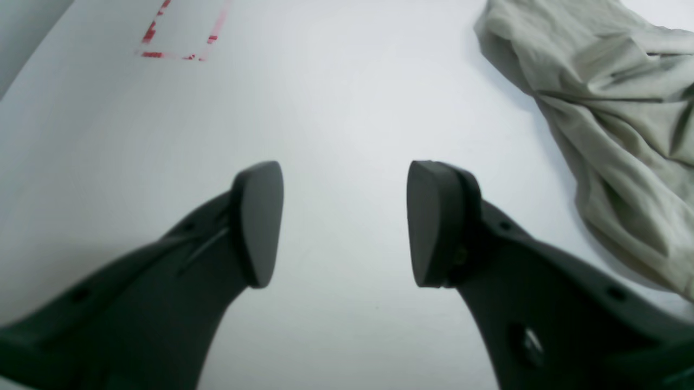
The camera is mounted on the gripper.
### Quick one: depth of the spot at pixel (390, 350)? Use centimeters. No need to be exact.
18 cm

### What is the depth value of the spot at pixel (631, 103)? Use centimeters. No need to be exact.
24 cm

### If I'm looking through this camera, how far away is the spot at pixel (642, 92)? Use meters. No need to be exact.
0.24 m

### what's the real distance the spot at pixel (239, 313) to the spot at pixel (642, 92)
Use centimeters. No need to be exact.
36 cm

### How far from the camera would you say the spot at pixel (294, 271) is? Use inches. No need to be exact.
8 in

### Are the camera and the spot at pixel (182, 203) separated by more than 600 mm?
no

